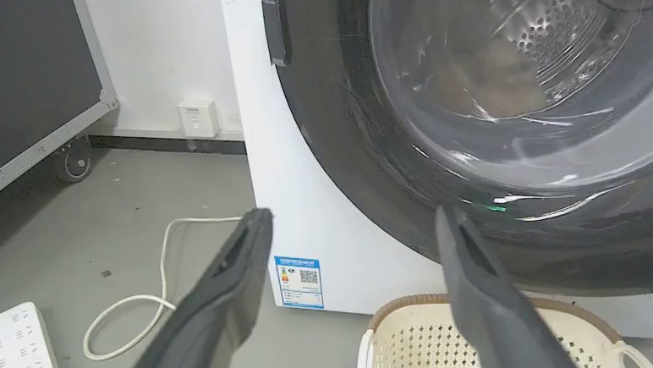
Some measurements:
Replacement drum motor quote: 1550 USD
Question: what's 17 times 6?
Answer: It's 102

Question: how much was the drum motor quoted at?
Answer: The drum motor was quoted at 1550 USD.

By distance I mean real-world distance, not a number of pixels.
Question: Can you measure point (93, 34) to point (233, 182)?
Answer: 52.3 cm.

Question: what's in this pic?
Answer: A gripper's two dark fingers in front of a white front-loading washing machine, with a cream basket below it and a white cable on the grey floor.

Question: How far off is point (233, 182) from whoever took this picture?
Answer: 109.1 cm.

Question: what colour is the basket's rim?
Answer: The basket's rim is brown.

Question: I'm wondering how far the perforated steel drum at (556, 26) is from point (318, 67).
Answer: 24.5 cm.

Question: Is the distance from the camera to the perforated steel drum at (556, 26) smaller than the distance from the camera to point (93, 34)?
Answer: Yes.

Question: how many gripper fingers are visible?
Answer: Two fingers

